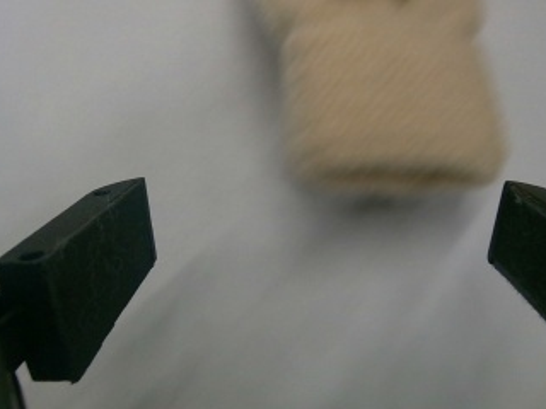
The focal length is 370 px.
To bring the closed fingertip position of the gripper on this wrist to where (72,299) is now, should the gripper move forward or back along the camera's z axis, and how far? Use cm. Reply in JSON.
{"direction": "back", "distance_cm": 4.6}

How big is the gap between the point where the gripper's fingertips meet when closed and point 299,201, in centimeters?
3.0

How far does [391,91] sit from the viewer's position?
0.363ft

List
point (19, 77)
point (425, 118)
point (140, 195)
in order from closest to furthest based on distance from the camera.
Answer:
point (140, 195) < point (425, 118) < point (19, 77)

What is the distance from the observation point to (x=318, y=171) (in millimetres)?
105

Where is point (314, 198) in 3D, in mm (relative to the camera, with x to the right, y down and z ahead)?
(16, -2, 140)

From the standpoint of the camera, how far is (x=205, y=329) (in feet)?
0.390

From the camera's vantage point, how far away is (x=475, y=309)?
12.5 centimetres

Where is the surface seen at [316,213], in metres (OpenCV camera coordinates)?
(0.016, 0.003, 0.137)

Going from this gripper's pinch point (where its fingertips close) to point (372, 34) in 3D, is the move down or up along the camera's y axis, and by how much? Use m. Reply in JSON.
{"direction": "up", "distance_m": 0.058}

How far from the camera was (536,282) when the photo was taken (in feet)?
0.228

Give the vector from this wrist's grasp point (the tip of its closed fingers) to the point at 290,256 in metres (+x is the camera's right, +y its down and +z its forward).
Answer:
(-0.011, 0.016, 0.019)

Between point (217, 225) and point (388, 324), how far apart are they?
0.068 metres

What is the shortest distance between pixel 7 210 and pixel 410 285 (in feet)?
0.464

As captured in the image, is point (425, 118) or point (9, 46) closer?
point (425, 118)

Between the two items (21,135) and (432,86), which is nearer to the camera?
(432,86)

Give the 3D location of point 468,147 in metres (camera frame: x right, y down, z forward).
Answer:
(0.059, -0.017, 0.108)

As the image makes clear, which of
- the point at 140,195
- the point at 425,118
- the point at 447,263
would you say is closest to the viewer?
the point at 140,195

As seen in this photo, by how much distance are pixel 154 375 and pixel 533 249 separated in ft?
0.347

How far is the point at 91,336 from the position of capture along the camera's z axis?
69mm

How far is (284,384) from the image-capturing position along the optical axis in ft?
0.370

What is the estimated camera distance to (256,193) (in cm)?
13.9

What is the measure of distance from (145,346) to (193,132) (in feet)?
0.263

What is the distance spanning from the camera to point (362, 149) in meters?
0.103

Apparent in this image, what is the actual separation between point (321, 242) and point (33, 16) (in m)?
0.160

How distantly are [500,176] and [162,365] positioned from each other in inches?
5.78

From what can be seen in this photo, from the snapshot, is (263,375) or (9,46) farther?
(9,46)
